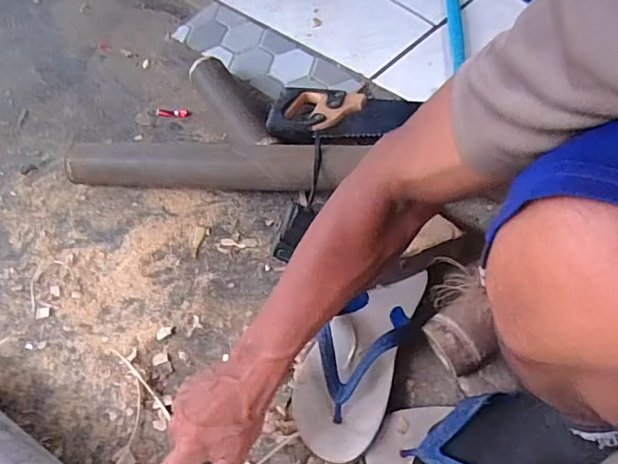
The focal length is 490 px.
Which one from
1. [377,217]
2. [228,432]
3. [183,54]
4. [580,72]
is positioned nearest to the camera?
[580,72]

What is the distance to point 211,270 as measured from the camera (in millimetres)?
702

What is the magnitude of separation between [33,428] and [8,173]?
0.453 m

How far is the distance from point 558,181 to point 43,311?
68.4 cm

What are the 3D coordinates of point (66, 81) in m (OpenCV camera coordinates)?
(-0.483, -0.299, 0.942)

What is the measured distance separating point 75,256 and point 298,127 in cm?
39.4

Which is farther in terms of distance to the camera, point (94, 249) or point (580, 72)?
point (94, 249)

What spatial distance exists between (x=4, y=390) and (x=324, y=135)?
0.557 metres

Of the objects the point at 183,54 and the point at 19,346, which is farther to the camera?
the point at 183,54

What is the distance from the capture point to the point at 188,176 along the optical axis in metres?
0.722

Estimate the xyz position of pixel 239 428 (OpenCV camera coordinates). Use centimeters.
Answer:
(-6.5, 18.1, 44.4)

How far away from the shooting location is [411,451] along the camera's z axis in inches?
21.03

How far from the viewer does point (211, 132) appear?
841 millimetres

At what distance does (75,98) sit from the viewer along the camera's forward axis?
0.904m

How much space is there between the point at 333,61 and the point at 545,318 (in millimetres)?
753

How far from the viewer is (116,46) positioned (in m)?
0.980

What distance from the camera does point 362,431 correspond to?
0.538 meters

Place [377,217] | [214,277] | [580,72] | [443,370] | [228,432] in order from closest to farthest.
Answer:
[580,72] → [377,217] → [228,432] → [443,370] → [214,277]

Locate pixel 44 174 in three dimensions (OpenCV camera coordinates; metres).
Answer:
(-0.454, -0.099, 0.806)

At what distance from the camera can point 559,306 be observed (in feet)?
0.636

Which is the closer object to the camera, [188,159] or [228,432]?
[228,432]

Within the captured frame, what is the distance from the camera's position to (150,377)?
24.10 inches

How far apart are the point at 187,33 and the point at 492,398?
0.840 m
